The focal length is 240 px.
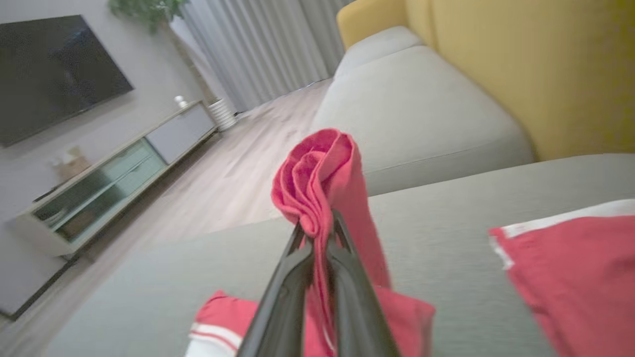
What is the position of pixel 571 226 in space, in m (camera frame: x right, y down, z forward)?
(0.218, 0.025, 0.201)

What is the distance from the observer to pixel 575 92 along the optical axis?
13.92 inches

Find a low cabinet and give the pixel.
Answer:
(114,168)

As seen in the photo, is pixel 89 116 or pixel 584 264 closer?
pixel 584 264

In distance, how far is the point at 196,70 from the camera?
3.00 m

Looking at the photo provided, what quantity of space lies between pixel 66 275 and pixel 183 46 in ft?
8.92

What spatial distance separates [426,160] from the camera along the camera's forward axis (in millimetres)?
498

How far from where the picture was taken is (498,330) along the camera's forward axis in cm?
19.8

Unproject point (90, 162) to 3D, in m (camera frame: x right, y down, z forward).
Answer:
(-1.903, -0.300, 1.981)

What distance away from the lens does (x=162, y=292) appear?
42.2 centimetres

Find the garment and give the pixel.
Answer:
(322,173)

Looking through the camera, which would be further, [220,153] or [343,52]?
[343,52]

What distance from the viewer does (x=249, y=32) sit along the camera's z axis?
3.21 m

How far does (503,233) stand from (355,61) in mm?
1575

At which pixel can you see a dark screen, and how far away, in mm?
(54, 69), 1791 mm

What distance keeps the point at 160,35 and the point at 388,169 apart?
3.62 metres

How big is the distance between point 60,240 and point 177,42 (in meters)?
2.50

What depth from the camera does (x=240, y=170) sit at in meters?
1.87

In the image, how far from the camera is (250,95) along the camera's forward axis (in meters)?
3.73

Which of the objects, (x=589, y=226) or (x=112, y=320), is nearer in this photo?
(x=589, y=226)
